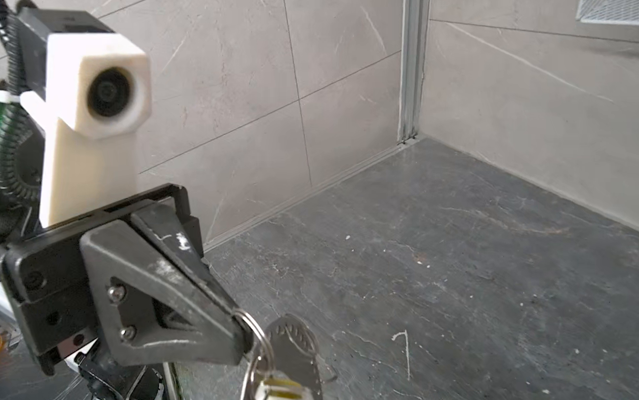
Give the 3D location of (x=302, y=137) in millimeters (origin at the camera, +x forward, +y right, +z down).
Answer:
(799, -47, -134)

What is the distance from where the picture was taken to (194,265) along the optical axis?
132 mm

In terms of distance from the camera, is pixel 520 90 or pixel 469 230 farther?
pixel 520 90

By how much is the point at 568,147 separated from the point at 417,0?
384 millimetres

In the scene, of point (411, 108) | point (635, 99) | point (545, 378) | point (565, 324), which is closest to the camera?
point (545, 378)

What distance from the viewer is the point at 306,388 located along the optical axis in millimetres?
124

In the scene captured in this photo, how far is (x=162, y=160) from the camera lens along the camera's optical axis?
0.63 meters

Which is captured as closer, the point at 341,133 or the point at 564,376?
the point at 564,376

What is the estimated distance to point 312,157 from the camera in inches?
33.09

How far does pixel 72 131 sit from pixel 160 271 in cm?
6.5

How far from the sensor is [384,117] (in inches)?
35.90

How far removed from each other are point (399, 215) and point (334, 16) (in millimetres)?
391

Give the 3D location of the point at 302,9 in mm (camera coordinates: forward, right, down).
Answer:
(672, -41, -338)

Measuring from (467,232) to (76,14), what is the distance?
2.093 ft

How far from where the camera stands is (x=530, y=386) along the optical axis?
453 mm

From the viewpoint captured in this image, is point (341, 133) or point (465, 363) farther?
point (341, 133)

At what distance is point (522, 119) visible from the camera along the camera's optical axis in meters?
0.73

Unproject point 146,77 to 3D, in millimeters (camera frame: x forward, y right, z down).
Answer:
(125, -69, -46)

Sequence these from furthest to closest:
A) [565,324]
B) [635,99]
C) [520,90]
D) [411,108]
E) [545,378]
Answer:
[411,108], [520,90], [635,99], [565,324], [545,378]

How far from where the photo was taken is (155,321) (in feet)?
0.48

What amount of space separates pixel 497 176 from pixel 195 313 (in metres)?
0.74

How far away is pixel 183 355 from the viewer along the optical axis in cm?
13.0

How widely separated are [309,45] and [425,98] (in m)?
0.33
